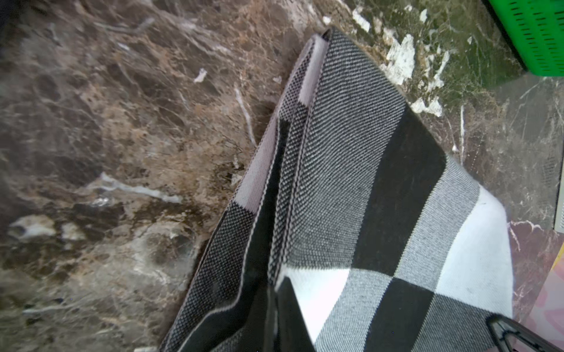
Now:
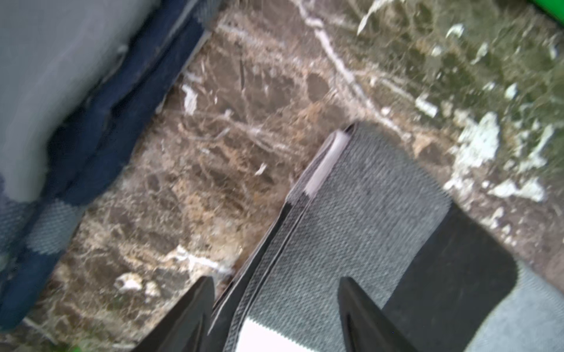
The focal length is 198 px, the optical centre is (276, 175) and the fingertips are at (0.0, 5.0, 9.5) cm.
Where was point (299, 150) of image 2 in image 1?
[243, 55]
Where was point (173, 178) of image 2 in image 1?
[79, 82]
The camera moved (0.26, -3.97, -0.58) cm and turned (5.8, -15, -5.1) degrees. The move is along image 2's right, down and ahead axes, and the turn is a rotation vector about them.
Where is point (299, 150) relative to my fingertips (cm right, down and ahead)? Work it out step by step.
Match in image 1: (243, 55)
Lens distortion: small
Corrected for the turn = (243, 55) rotated by (-5.8, 15, 5.1) degrees = (305, 81)
Parallax in y = 81 − 150 = -69 px
Pixels from centre = 81 − 175 = -94 px
Depth = (focal length × move down − pixels from centre × move ahead) ÷ parallax = (198 × (-3.97) − (-94) × (-0.58)) ÷ (-69) = (-786.06 − 54.52) ÷ (-69) = -840.58 ÷ (-69) = 12.2 cm
Right of the camera = (x − centre x) × depth ÷ focal length = (299 − 276) × 12.2 ÷ 198 = 1.4 cm
Down from the camera = (y − centre y) × depth ÷ focal length = (150 − 175) × 12.2 ÷ 198 = -1.5 cm
Offset = (right, down, depth) − fingertips = (1.4, -1.5, 12.2) − (0.0, 5.0, 9.5) = (1.4, -6.5, 2.7) cm
Would the fingertips close on that exact spot? no
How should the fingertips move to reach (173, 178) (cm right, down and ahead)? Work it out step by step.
Match in image 1: (79, 82)
Lens distortion: small
Corrected for the turn = (79, 82) rotated by (-5.8, 15, 5.1) degrees = (173, 108)
Parallax in y = 108 − 178 = -70 px
Pixels from centre = 108 − 175 = -67 px
Depth = (focal length × move down − pixels from centre × move ahead) ÷ parallax = (198 × (-3.97) − (-67) × (-0.58)) ÷ (-70) = (-786.06 − 38.86) ÷ (-70) = -824.92 ÷ (-70) = 11.8 cm
Right of the camera = (x − centre x) × depth ÷ focal length = (173 − 276) × 11.8 ÷ 198 = -6.1 cm
Down from the camera = (y − centre y) × depth ÷ focal length = (178 − 175) × 11.8 ÷ 198 = 0.2 cm
Offset = (right, down, depth) − fingertips = (-6.1, 0.2, 11.8) − (0.0, 5.0, 9.5) = (-6.1, -4.8, 2.3) cm
Would the fingertips close on that exact spot? no
